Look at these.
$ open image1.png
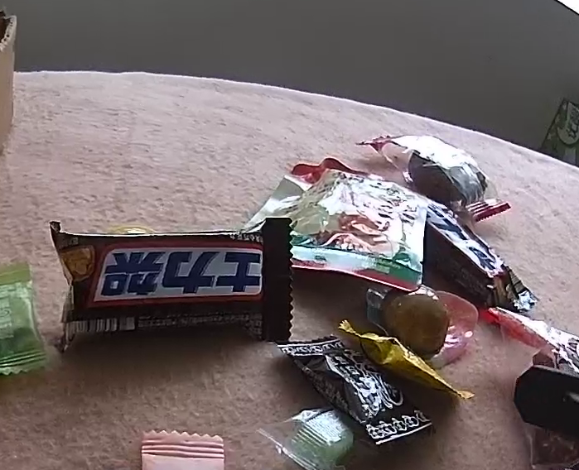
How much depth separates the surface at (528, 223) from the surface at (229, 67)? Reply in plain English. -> It's 17.9 in farther away.
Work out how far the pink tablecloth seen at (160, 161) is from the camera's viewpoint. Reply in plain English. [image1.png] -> It's roughly 9.5 in from the lens.
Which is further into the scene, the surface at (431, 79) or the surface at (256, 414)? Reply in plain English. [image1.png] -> I'd go with the surface at (431, 79).
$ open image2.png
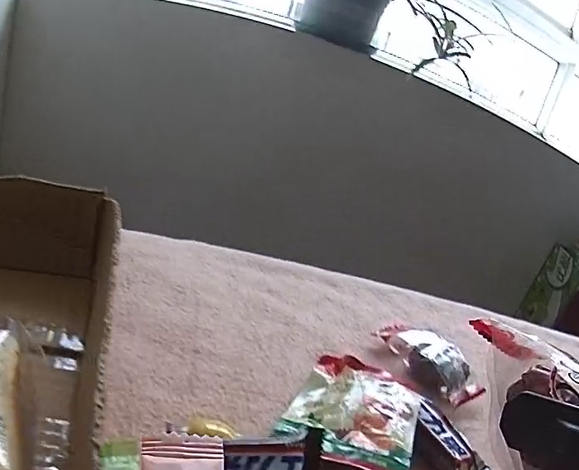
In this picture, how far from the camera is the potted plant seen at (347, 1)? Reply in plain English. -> The potted plant seen at (347, 1) sits about 29.7 in away.
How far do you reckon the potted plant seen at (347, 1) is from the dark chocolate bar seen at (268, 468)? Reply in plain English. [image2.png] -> Straight line: 29.0 in.
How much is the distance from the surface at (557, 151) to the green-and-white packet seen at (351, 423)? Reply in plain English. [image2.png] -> I get 35.6 in.
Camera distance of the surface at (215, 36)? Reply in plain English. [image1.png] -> Its depth is about 28.8 in.
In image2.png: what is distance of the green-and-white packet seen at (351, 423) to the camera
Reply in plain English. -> It's roughly 10.3 in from the lens.
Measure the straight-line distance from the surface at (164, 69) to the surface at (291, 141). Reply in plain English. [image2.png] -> It comes to 9.1 in.
